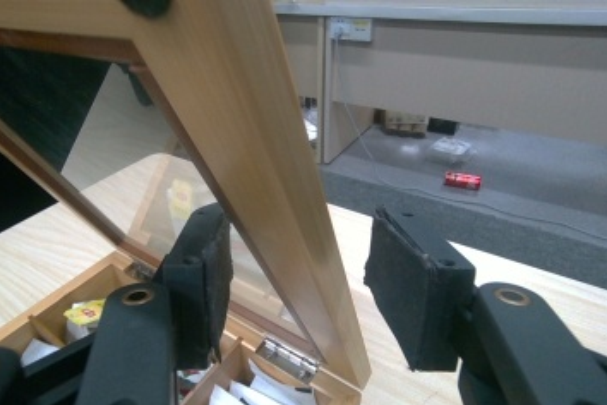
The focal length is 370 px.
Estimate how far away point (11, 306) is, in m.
0.378
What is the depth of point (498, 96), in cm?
133.1
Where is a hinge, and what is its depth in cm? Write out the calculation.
Pixel: (273, 350)
Endpoints: (262, 344), (314, 374)
Apparent span = √((314 - 262)² + (374 - 344)²) = 60 px
Actual span ≈ 3.7 cm
Depth = focal length · actual span / apparent span = 370 · 3.7 / 60 = 22.8 cm
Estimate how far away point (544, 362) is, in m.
0.052
